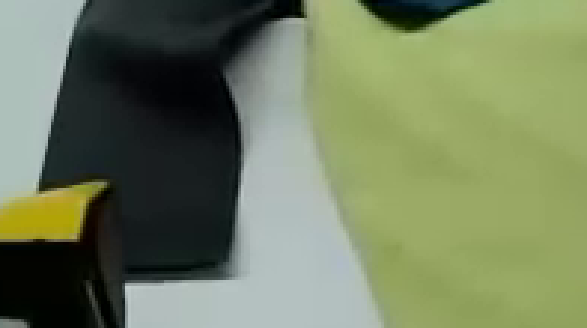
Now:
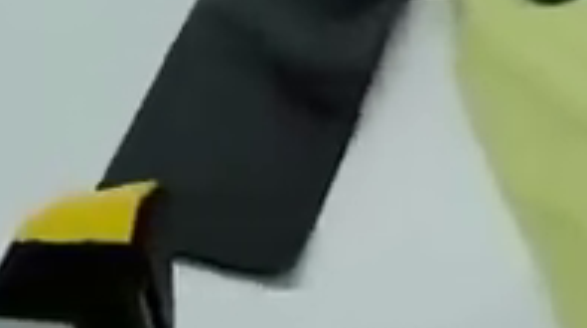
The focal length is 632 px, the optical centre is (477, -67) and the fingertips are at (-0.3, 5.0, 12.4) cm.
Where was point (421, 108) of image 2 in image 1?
[278, 141]
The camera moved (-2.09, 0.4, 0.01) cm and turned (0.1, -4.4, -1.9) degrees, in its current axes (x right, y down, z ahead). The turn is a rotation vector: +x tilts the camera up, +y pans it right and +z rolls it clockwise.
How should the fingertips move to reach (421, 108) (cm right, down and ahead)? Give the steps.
Match in image 1: (278, 141)
Lens distortion: too large to triangulate
Estimated depth ≈ 24.5 cm
Right of the camera ≈ -2.2 cm
Down from the camera ≈ 7.0 cm
From the fingertips = (right, down, depth) - fingertips = (-2.2, 7.0, 24.5) - (-0.3, 5.0, 12.4) = (-1.9, 2.0, 12.1) cm
Is that point where the fingertips would close? no
